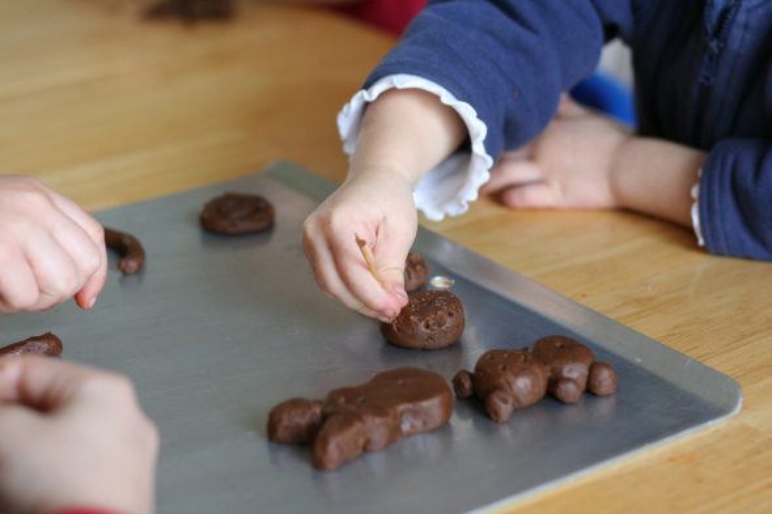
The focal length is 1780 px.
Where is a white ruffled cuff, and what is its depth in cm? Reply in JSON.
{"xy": [450, 170], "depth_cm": 96.4}
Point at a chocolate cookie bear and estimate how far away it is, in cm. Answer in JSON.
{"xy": [364, 415], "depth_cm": 73.0}
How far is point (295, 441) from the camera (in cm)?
73.9
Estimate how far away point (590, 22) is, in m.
1.023
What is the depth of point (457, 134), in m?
0.948
